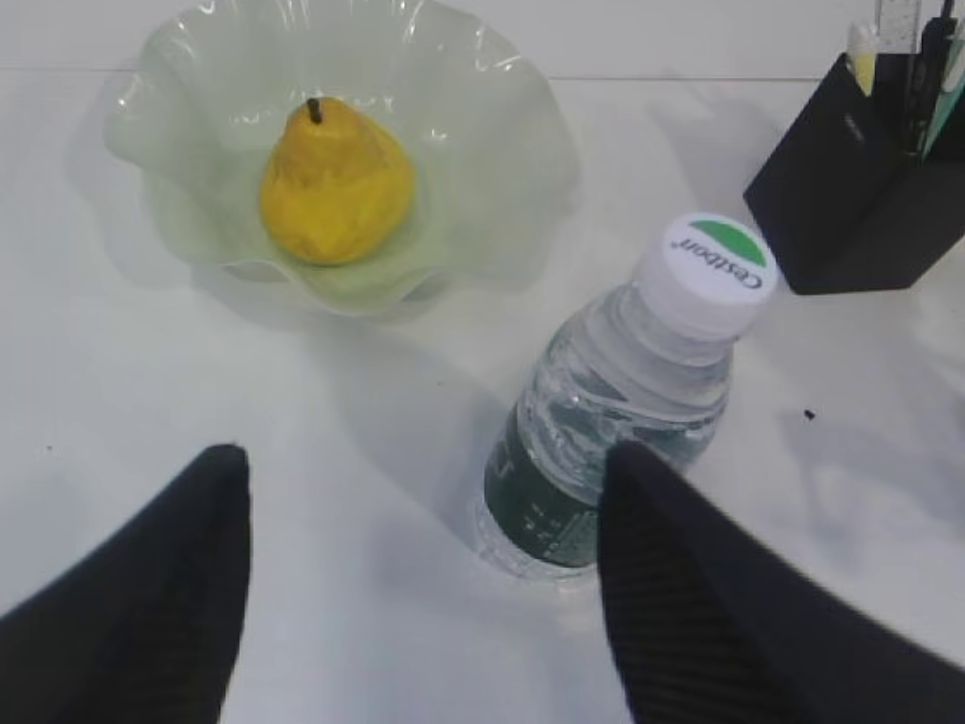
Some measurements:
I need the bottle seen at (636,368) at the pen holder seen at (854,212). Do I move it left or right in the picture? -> right
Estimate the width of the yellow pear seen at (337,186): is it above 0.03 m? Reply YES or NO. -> YES
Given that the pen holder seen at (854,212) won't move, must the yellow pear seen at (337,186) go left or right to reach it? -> right
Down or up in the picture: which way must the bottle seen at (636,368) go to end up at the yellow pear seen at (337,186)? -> up
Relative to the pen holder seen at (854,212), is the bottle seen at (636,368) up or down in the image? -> down
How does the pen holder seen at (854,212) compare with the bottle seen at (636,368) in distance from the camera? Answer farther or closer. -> farther
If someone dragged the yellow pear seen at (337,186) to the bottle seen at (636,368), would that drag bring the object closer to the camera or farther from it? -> closer
